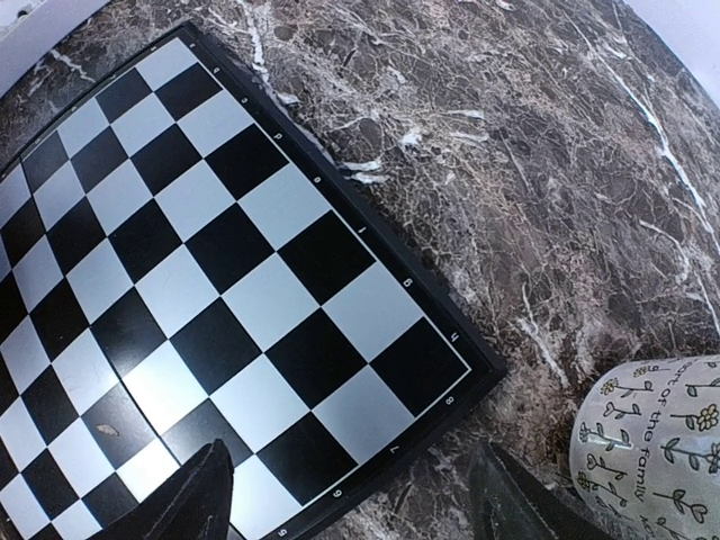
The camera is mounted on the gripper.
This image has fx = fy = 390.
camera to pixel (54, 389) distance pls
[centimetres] 14.8 cm
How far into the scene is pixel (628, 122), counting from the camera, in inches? 8.6 in
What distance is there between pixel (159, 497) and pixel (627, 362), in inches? 8.6 in
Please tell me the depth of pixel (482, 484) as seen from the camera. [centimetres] 8.7 cm
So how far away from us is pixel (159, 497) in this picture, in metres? 0.064 m
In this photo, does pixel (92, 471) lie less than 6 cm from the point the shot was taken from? No
